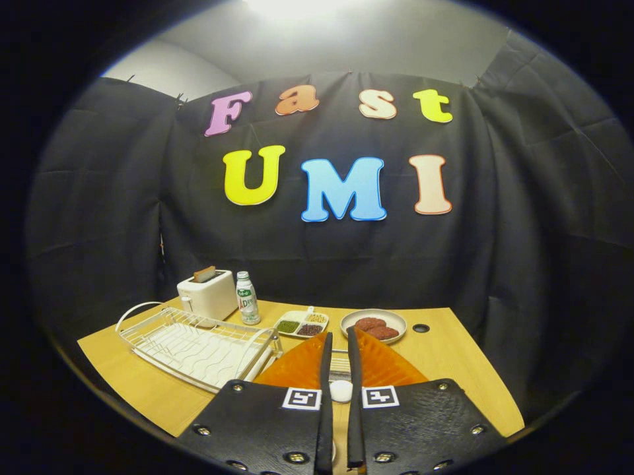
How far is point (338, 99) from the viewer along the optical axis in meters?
0.785

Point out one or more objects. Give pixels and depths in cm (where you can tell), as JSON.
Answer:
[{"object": "white wire dish rack", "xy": [199, 346]}, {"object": "orange ribbed plate", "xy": [387, 366]}, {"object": "spoon", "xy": [341, 390]}, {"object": "white toaster", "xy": [207, 295], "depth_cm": 56.4}, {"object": "wooden table", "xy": [456, 369], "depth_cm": 31.3}, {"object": "small bottle", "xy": [247, 298], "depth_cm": 60.7}]

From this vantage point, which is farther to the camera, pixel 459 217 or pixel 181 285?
pixel 459 217

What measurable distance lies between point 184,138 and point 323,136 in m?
0.790

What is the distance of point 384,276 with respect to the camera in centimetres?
83.1

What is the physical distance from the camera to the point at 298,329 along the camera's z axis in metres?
0.578

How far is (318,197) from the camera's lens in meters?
0.845

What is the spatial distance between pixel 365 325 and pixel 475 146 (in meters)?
0.952

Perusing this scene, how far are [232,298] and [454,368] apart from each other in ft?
2.354

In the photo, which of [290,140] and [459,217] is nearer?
[459,217]

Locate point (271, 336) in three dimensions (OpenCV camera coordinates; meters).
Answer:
(-0.110, 0.257, 0.439)

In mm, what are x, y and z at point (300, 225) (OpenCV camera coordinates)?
(-66, -57, 869)

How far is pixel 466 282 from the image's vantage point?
0.740 m

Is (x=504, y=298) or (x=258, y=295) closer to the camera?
(x=504, y=298)

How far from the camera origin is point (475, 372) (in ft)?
0.910

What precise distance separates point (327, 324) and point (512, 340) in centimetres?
75.9

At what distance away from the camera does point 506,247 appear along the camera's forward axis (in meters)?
0.609

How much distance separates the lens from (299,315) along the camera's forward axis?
0.676 m
